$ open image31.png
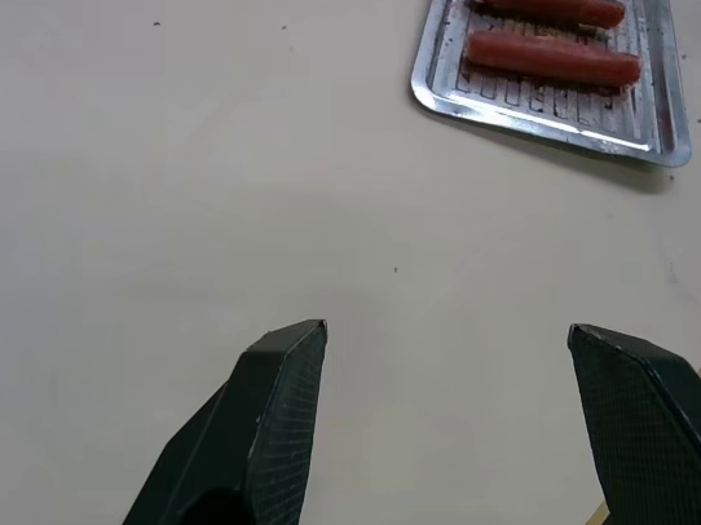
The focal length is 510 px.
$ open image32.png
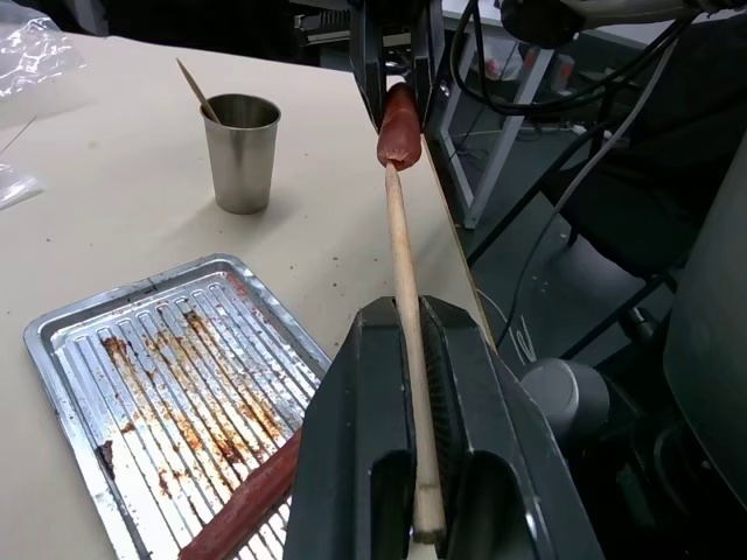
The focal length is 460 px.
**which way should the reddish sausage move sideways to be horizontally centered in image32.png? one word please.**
right

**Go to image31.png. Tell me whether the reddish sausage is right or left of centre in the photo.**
right

